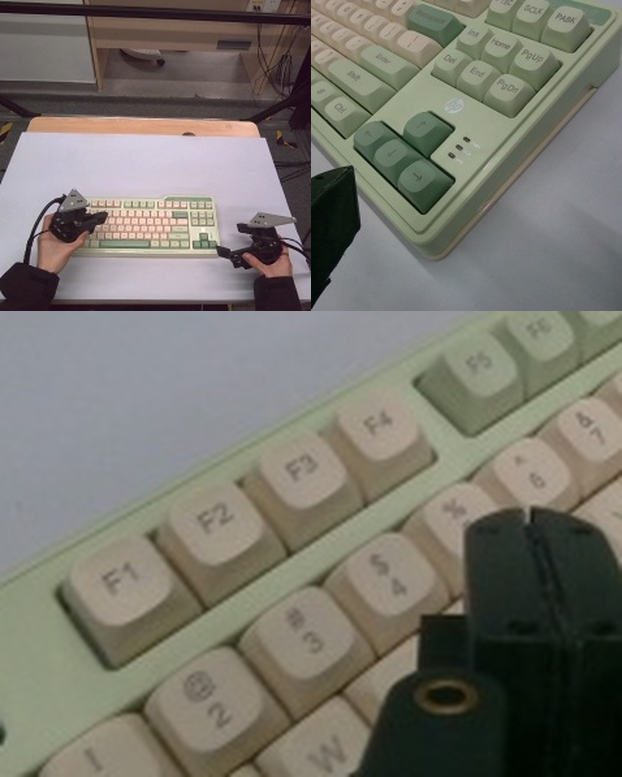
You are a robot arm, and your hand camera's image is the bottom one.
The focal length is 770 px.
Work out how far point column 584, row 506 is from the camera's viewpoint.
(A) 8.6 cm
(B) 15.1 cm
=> (B) 15.1 cm
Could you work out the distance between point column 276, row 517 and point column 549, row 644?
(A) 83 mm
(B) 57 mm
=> (A) 83 mm
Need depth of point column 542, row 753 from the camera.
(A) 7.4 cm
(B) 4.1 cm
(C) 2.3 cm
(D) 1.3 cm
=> (A) 7.4 cm
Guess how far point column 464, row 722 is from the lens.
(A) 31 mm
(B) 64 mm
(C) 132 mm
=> (B) 64 mm
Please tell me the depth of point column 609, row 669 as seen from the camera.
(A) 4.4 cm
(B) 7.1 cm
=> (B) 7.1 cm
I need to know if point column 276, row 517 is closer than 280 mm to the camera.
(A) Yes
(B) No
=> (A) Yes
